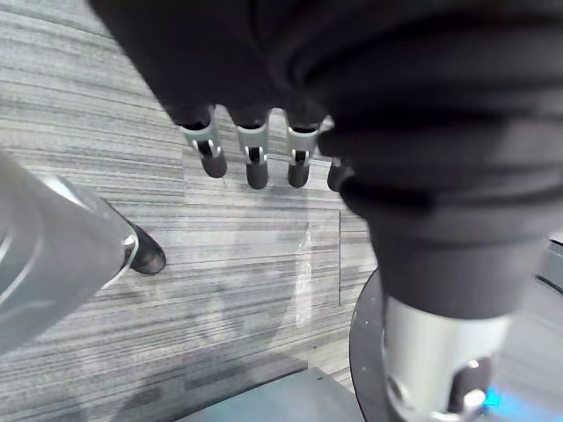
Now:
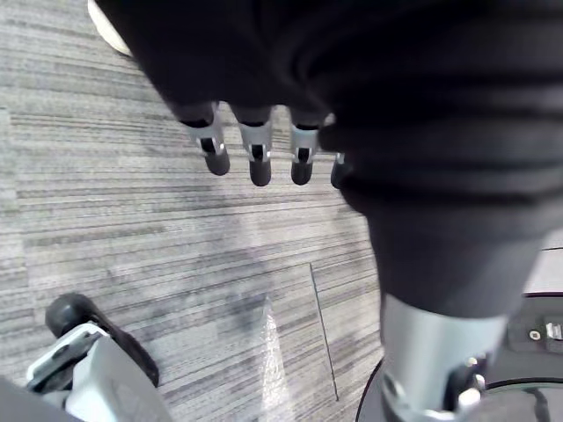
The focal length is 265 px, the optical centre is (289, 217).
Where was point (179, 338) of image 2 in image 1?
[255, 234]
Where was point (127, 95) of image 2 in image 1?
hidden
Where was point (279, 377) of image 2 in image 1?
[306, 278]
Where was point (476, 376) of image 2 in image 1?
on the gripper
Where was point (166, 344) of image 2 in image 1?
[248, 235]
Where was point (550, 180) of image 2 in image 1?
on the gripper
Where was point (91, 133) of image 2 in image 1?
hidden
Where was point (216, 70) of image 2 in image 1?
on the gripper
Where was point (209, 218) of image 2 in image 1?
[283, 162]
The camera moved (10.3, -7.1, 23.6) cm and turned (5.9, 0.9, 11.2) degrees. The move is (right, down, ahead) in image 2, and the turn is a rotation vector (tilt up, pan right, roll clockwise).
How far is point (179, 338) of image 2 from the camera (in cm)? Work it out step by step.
Match in image 1: (255, 234)
Lens distortion: small
Corrected for the turn = (255, 234) rotated by (-5.9, -0.9, -11.2) degrees = (257, 268)
Shift in x = 257 − 179 = 78 px
Pixels from centre = 257 − 289 = -32 px
Depth = (focal length × move right − pixels from centre × move ahead) / shift = (265 × 10.3 − (-32) × 23.6) / 78 = (2729.5 − (-755.2)) / 78 = 3484.7 / 78 = 44.7 cm
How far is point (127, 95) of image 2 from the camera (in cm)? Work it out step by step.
Match in image 1: hidden, so can't triangulate
Depth by eye ≈ 46.4 cm
